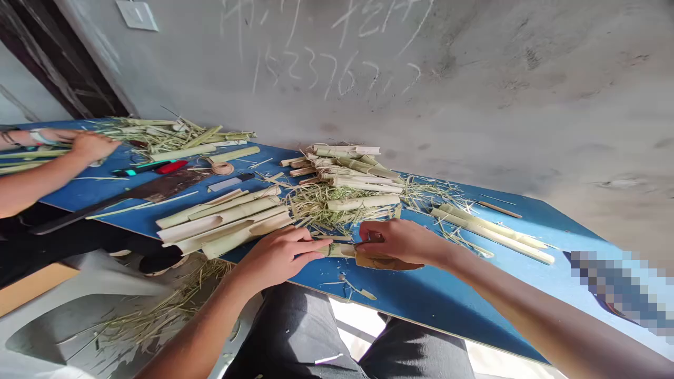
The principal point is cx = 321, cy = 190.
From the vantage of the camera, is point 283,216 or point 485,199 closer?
point 283,216

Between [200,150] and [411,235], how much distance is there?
0.734m

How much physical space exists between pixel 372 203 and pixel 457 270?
0.256 metres

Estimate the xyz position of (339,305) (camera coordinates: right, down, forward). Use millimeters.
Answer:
(53, 460, 499)

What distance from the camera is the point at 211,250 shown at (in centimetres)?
26.4

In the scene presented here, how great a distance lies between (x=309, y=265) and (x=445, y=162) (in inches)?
28.00

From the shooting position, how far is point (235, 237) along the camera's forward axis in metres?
0.287

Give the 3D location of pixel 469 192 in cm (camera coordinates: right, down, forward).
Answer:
(54.5, 1.1, 61.6)

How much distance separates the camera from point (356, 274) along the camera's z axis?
11.29 inches

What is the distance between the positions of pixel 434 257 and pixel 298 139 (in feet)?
2.271

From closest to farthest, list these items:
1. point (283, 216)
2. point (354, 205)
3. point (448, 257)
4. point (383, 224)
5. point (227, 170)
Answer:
point (448, 257), point (383, 224), point (283, 216), point (354, 205), point (227, 170)

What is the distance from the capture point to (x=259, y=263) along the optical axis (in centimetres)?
23.6

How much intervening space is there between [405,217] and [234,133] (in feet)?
2.595

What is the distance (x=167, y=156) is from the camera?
0.539 meters

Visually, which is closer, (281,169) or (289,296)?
(289,296)

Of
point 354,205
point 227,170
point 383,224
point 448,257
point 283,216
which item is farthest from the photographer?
point 227,170

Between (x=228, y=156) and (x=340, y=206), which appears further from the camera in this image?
(x=228, y=156)

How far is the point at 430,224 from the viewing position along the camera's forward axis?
428 mm

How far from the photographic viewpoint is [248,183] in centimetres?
47.7

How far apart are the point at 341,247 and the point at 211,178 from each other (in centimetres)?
43.3

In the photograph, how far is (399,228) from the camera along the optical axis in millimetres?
252

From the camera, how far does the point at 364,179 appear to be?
50.9cm

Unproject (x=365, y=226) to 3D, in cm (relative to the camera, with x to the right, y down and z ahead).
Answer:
(7.8, 8.7, 29.9)
